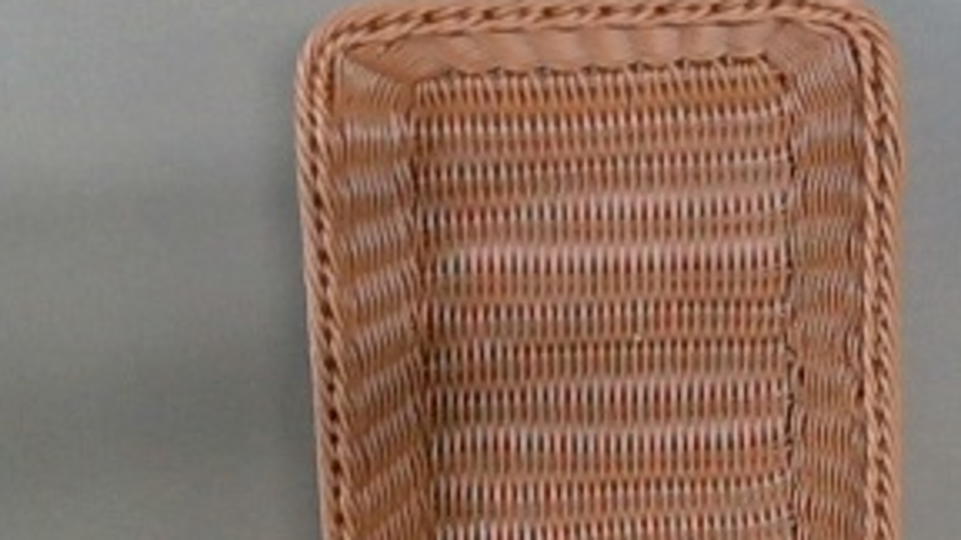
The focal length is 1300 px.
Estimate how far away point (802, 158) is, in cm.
56.8
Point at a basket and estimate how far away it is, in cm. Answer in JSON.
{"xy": [602, 215], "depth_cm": 57.5}
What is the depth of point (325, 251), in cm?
52.5
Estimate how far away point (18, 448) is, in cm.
59.0
